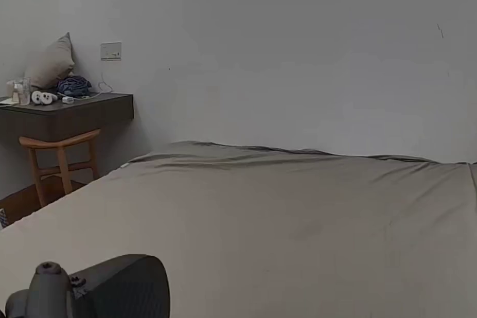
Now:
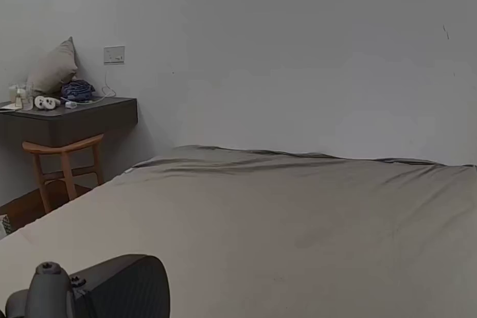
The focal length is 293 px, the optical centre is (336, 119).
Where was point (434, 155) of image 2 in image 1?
[427, 153]
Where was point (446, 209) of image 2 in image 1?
[439, 205]
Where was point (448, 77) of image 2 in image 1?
[442, 76]
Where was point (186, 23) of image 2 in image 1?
[182, 20]
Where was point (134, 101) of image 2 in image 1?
[130, 97]
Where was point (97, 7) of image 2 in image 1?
[94, 3]
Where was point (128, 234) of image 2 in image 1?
[124, 228]
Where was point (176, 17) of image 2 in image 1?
[173, 13]
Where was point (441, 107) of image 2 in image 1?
[435, 105]
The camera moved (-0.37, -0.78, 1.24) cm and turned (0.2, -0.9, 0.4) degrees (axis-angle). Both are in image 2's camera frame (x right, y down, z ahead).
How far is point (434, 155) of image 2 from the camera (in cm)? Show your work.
Same point in image 1: (427, 153)
Lens distortion: small
Without the rotation = (427, 153) rotated by (-0.2, 0.9, -0.4) degrees = (432, 154)
Shift in x = 432 - 434 = -2 px, too small to triangulate
Depth ≈ 143.0 cm
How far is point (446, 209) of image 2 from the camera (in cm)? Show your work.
Same point in image 1: (439, 205)
Lens distortion: too large to triangulate
Depth ≈ 90.9 cm
